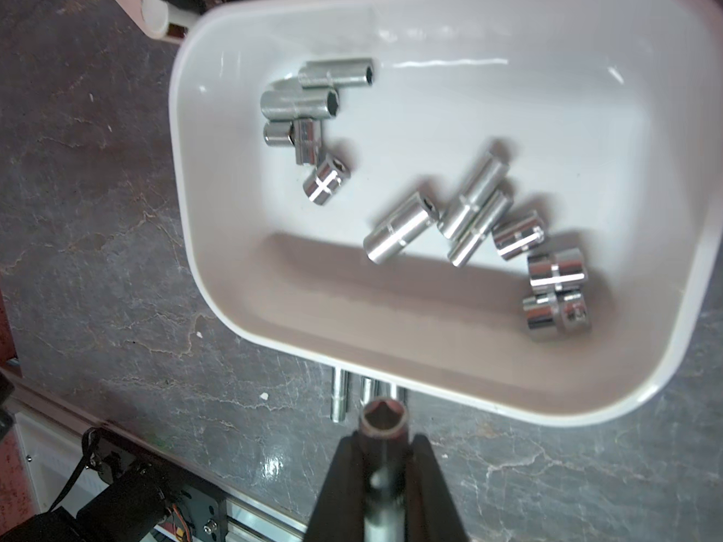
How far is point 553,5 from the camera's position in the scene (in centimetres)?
12.6

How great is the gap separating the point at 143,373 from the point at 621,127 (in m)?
0.466

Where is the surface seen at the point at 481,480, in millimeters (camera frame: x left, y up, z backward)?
(-87, -139, -267)

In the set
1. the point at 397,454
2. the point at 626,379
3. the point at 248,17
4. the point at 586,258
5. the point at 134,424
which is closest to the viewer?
the point at 397,454

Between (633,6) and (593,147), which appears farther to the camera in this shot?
(593,147)

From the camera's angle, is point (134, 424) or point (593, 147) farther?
point (134, 424)

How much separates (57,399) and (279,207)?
477 mm

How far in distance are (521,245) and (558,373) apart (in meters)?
0.063

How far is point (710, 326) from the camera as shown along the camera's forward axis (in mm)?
177

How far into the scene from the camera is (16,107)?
0.385 metres

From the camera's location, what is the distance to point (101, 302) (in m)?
0.414

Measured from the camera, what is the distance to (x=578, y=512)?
241mm

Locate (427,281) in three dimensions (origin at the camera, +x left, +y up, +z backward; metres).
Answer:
(-0.043, -0.006, -0.237)

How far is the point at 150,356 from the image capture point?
0.402 m

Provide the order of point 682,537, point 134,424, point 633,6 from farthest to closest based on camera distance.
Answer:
point 134,424
point 682,537
point 633,6

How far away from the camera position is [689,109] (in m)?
0.117

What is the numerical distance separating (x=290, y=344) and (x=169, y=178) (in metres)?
0.196

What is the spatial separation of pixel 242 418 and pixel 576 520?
282mm

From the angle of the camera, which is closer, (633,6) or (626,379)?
(633,6)

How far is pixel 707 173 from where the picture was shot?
114 millimetres

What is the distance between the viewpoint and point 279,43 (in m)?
0.200

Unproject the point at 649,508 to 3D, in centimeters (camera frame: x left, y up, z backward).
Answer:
(-17.5, -13.4, -21.9)

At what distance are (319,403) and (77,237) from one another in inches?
12.06
